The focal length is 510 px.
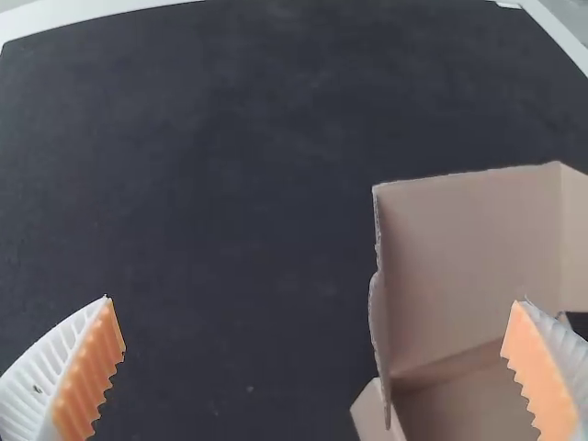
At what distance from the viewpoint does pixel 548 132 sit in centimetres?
65.5

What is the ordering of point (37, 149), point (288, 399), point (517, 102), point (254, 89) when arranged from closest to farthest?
1. point (288, 399)
2. point (37, 149)
3. point (254, 89)
4. point (517, 102)

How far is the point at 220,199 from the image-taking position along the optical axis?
1.631 feet

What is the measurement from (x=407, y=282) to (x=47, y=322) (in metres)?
0.31

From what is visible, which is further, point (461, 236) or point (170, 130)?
point (170, 130)

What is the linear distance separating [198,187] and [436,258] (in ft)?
0.90

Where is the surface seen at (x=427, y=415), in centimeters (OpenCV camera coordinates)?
(9.4, 15.7, 39.5)

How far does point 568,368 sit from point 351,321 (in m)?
0.35

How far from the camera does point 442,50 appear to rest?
731mm

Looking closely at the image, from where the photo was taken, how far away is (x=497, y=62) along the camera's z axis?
0.74 m

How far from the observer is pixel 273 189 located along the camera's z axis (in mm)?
514

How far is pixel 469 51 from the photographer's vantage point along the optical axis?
29.33 inches

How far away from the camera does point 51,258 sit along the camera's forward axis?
1.401 feet

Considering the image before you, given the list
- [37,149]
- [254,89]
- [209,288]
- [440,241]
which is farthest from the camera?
[254,89]

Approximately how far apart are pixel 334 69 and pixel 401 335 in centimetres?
43.7

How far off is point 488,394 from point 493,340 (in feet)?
0.29

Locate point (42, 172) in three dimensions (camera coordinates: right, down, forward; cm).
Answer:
(-30.5, -6.4, 48.4)

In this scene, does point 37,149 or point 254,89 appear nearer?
point 37,149

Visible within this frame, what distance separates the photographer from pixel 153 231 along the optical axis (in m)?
0.46

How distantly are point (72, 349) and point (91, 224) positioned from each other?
39.4cm

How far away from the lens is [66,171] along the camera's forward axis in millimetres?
489

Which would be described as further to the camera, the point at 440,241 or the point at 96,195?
the point at 96,195

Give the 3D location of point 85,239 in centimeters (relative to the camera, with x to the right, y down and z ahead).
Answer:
(-22.4, 0.9, 44.6)
